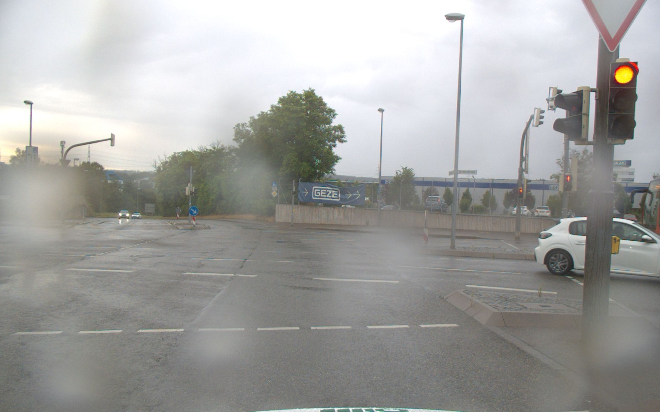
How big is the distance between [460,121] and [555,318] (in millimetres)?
13229

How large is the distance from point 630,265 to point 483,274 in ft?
11.4

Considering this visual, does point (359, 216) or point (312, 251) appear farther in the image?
point (359, 216)

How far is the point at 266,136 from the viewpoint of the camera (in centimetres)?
5115

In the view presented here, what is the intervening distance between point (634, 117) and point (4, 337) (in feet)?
24.2

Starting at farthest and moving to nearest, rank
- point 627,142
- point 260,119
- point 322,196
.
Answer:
1. point 260,119
2. point 322,196
3. point 627,142

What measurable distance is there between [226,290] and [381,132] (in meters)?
30.5

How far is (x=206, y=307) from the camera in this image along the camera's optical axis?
8.22 metres

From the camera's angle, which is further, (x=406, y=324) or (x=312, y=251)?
(x=312, y=251)

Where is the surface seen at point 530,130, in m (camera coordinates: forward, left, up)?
(32.25, -11.32, 3.97)

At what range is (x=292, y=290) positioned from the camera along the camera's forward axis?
999cm

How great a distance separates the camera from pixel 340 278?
11676 millimetres

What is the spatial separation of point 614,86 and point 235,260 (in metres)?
11.5

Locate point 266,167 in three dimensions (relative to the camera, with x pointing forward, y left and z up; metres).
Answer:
(52.08, 6.44, 3.20)

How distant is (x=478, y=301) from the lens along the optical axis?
26.7 ft

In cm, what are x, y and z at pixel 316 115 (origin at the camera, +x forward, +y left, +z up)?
(4779, 162, 716)

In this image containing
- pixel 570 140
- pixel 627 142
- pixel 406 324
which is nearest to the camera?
pixel 627 142

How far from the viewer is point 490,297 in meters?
8.48

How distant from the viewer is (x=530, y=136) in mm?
32294

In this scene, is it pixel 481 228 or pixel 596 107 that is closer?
pixel 596 107

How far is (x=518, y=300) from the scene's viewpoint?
8419mm

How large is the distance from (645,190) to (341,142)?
101 feet

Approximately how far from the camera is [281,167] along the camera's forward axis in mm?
51954
